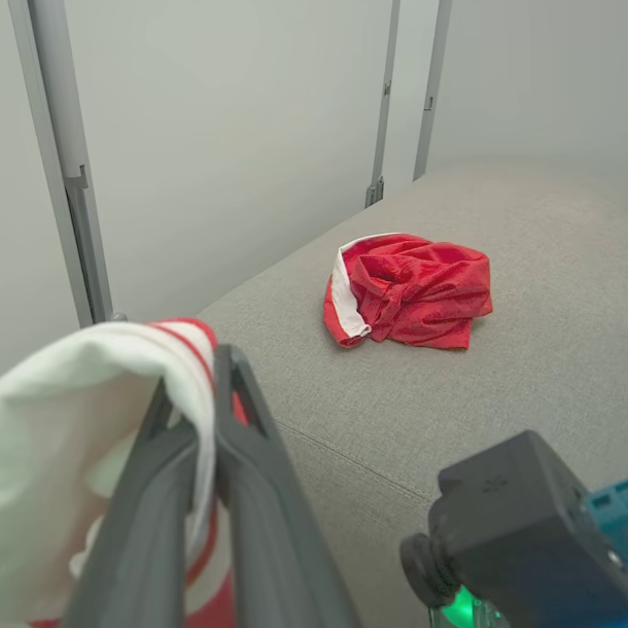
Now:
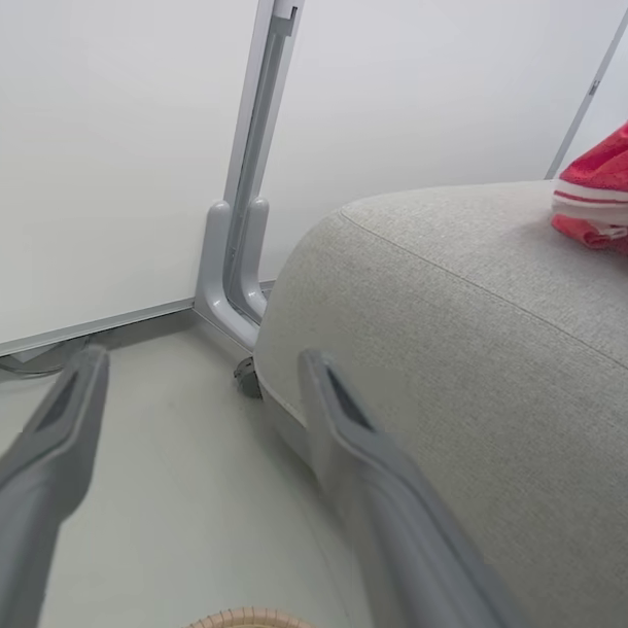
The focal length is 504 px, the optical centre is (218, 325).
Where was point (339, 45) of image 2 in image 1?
[135, 171]
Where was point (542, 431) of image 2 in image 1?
[339, 525]
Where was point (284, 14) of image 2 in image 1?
[74, 174]
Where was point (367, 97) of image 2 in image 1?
[179, 195]
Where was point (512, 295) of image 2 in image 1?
[293, 418]
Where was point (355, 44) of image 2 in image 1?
[150, 163]
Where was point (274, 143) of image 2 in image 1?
[109, 269]
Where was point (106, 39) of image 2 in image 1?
out of view
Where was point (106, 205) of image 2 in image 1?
out of view
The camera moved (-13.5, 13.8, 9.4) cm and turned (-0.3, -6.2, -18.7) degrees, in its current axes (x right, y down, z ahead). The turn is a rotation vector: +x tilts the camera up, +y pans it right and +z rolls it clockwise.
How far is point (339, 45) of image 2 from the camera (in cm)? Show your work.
Same point in image 1: (135, 171)
Lens distortion: small
With the camera's turn undone = (135, 171) rotated by (0.3, 6.2, 18.7) degrees = (243, 160)
Disparity in y = 160 − 45 = 115 px
Pixels from centre = 160 − 325 = -165 px
Depth = (focal length × move down − pixels from centre × move ahead) ÷ disparity = (504 × 13.8 − (-165) × 9.4) ÷ 115 = (6955.2 − (-1551)) ÷ 115 = 8506.2 ÷ 115 = 74.0 cm
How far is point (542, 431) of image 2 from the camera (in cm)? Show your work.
Same point in image 1: (339, 525)
Lens distortion: small
With the camera's turn undone = (339, 525) rotated by (0.3, 6.2, 18.7) degrees = (324, 565)
Disparity in x = 324 − 542 = -218 px
Pixels from centre = 324 − 218 = 106 px
Depth = (focal length × move right − pixels from centre × move ahead) ÷ disparity = (504 × (-13.5) − 106 × 9.4) ÷ (-218) = (-6804 − 996.4) ÷ (-218) = -7800.4 ÷ (-218) = 35.8 cm
